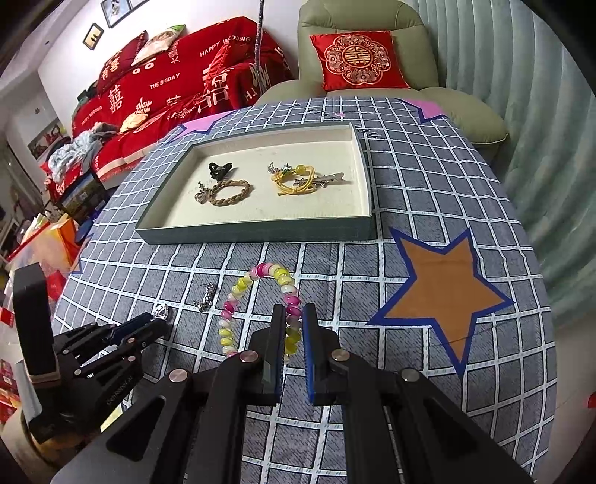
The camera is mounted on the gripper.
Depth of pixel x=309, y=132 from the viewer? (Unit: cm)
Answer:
Around 33.2 centimetres
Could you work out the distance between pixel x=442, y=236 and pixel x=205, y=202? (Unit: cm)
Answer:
Around 30.5 centimetres
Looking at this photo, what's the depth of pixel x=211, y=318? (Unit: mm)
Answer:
Around 205 millimetres
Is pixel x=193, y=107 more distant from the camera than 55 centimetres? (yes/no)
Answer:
Yes
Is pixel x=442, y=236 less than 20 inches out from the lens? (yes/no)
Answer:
Yes
